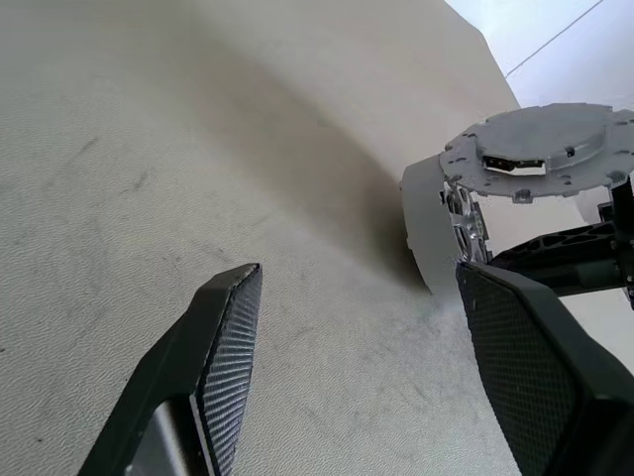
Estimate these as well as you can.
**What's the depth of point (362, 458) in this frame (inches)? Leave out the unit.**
7

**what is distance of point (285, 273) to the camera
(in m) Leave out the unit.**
0.19

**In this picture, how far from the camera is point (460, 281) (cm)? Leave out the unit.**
11

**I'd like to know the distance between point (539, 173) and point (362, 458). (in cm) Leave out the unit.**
16

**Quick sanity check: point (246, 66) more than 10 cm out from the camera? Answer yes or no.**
Yes

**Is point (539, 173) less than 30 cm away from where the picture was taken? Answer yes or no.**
Yes

